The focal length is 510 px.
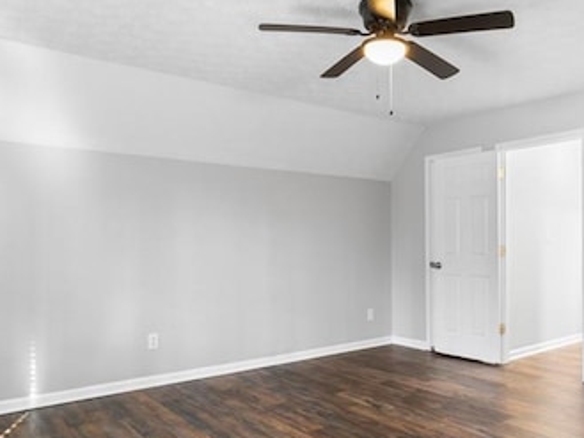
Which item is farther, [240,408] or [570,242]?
[570,242]

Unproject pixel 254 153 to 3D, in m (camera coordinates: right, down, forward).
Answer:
(-0.33, -0.62, 5.02)

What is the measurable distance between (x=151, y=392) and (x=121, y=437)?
0.99m

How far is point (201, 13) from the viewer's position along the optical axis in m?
2.99

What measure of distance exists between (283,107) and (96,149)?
159 centimetres

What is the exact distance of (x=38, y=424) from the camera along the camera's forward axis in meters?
3.57

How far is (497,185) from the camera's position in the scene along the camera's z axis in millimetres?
4795

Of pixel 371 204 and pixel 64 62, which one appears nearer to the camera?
pixel 64 62

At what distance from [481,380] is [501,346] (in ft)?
2.19

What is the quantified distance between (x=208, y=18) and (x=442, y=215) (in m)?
3.36

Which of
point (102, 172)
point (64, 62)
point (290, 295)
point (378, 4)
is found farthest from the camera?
point (290, 295)

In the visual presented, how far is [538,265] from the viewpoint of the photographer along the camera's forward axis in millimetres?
5260

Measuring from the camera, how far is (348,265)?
5702 mm

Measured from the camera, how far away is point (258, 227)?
5122mm

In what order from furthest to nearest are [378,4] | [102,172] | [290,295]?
[290,295], [102,172], [378,4]

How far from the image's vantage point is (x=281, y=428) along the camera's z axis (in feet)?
10.8

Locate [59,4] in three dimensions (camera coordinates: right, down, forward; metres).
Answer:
(-1.22, -1.14, 2.94)

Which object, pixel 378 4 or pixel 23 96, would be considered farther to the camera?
pixel 23 96

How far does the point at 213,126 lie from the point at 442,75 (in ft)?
7.57

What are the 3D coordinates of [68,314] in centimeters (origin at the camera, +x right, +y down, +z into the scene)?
(-173, 77, 417)

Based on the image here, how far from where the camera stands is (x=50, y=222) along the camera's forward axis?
414 centimetres

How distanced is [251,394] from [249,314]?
1.03 metres

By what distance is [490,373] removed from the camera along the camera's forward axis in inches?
175
